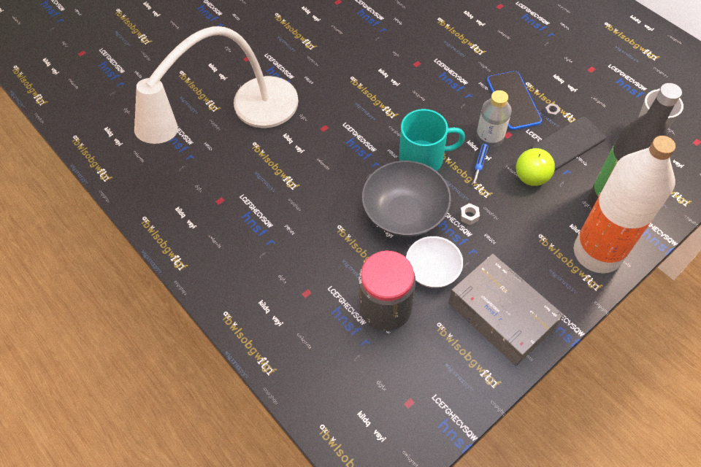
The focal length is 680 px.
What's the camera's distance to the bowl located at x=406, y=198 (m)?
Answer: 1.27 metres
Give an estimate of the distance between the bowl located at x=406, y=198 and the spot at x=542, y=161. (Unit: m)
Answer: 0.26 metres
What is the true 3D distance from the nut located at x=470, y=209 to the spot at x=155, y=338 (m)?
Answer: 1.10 metres
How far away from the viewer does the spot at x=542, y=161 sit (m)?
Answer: 1.24 metres
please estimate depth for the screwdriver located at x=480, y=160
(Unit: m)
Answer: 1.30 metres
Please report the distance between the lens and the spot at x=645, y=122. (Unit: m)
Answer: 1.06 metres
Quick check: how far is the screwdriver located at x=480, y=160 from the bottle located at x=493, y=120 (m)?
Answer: 0.08 metres
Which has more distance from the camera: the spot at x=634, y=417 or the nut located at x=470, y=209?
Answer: The spot at x=634, y=417
